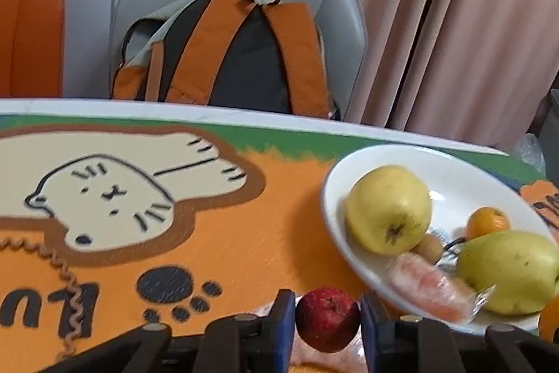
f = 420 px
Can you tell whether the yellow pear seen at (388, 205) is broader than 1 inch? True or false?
true
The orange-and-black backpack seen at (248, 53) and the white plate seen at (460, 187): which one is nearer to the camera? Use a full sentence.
Out of the orange-and-black backpack seen at (248, 53) and the white plate seen at (460, 187), closest to the camera is the white plate.
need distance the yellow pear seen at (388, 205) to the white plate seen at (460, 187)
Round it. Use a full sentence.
The yellow pear seen at (388, 205) and the white plate seen at (460, 187) are 6 inches apart.
